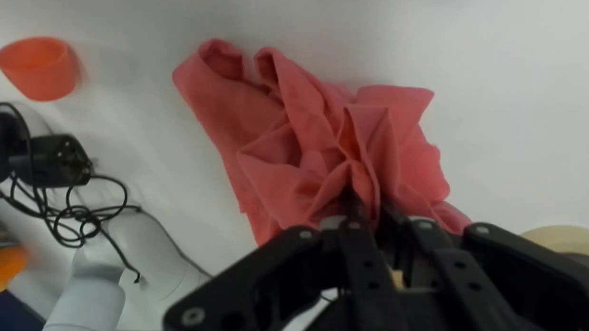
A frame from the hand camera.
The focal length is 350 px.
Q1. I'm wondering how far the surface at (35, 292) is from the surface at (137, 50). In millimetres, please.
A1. About 622 millimetres

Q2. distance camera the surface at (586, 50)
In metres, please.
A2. About 0.292 metres

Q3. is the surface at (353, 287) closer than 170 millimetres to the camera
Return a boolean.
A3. True

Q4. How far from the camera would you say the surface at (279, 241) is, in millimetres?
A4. About 117 millimetres

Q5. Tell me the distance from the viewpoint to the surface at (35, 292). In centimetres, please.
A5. About 69.6 centimetres

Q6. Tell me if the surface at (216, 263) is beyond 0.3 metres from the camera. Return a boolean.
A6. True

